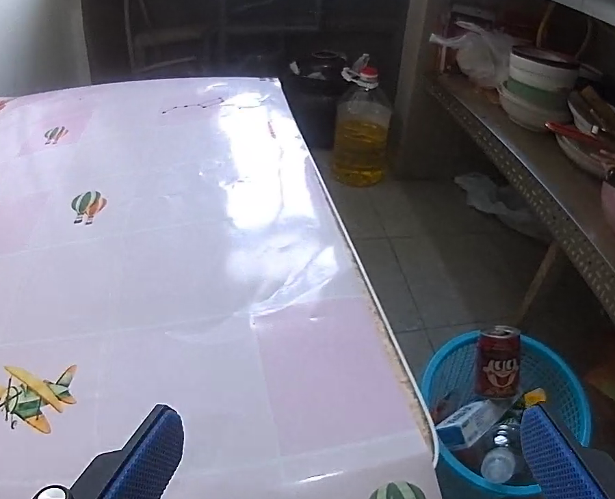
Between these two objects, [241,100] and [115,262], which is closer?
[115,262]

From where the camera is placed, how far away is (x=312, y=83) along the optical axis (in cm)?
117.3

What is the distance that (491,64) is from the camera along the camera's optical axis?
0.837 metres

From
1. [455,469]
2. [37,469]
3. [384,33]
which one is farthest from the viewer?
[384,33]

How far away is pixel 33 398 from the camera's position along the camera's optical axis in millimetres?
196

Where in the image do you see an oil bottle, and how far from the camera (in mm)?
[360,136], 1107 mm

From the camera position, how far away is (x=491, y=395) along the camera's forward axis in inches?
19.42

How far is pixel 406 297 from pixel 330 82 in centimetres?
66.4

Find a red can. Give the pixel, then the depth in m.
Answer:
[499,361], 0.485 m

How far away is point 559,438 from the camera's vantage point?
0.084 metres

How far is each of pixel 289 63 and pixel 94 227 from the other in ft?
4.038

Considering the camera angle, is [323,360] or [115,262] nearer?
[323,360]

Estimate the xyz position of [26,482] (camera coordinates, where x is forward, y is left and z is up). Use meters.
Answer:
(0.157, 0.151, -0.113)

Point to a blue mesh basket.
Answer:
(569, 385)

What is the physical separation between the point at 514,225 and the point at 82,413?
107.6cm

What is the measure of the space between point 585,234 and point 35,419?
63.7 cm

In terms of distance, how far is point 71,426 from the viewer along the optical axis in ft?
0.607

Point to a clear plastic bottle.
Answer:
(504, 457)

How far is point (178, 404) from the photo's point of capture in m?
0.199

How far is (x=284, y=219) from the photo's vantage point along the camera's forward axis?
0.317 meters

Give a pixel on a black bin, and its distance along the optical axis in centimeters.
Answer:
(319, 95), 118.7 centimeters

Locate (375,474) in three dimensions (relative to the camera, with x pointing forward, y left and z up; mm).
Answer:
(172, -30, -103)
